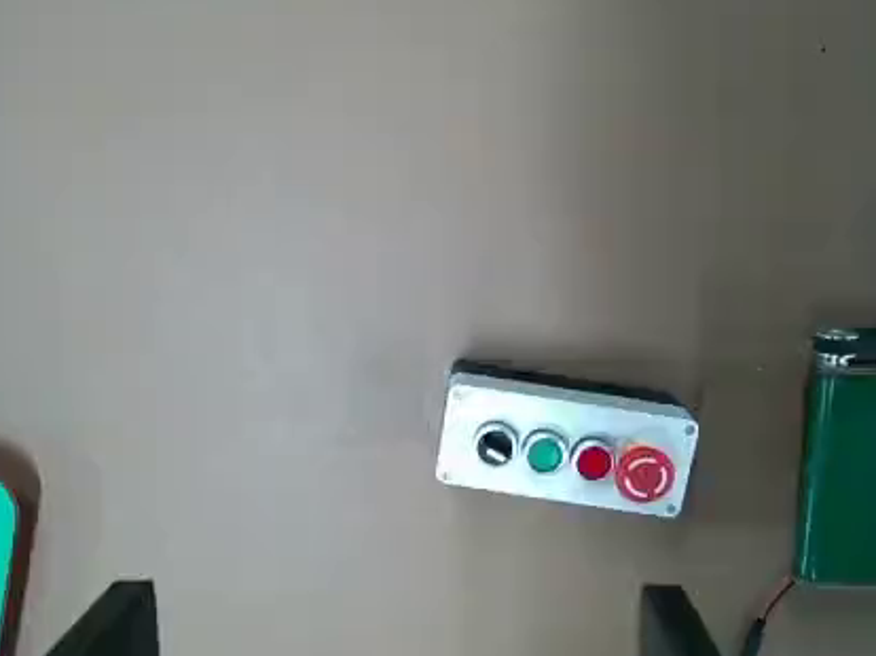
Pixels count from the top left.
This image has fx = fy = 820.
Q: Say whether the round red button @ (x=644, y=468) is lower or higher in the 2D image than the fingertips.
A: higher
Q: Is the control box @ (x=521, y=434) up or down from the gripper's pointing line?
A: down
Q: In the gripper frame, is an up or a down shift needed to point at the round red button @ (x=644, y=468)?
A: down
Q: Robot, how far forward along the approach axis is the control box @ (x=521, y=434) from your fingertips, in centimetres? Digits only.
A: 39.1
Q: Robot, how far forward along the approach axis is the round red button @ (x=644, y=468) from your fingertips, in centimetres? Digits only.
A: 37.4
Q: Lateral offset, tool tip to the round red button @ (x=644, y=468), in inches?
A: right by 5.1
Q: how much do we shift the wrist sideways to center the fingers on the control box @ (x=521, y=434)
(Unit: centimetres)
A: right by 5.1
